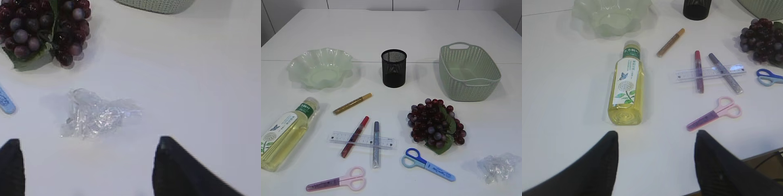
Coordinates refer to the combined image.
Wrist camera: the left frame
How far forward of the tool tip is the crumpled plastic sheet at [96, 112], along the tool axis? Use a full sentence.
The forward offset of the crumpled plastic sheet at [96, 112] from the gripper's fingertips along the approach axis is 23.6 cm.
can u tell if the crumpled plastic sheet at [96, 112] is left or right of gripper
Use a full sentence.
Horizontally, the crumpled plastic sheet at [96, 112] is offset from the gripper to the right.
